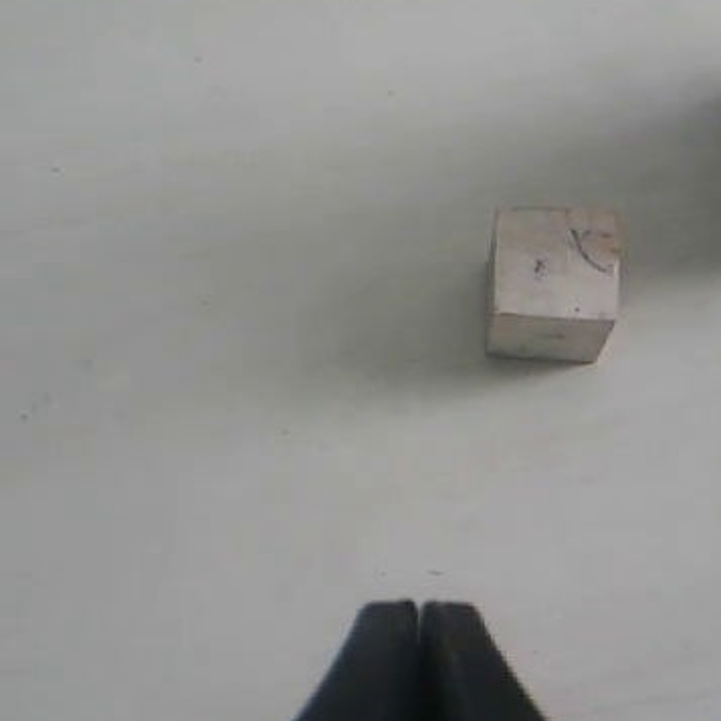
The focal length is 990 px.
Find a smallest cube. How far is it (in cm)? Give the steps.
Pixel: (552, 310)
Endpoints: (549, 360), (561, 209)
Apparent size = √((561 − 549)² + (360 − 209)²) = 151 px
Actual size ≈ 5.2 cm
Distance from the camera = focal length × actual size ÷ apparent size = 990 × 5.2 ÷ 151 = 34.1 cm
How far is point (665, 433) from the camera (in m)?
0.345
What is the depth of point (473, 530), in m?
0.334
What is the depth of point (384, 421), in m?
0.346
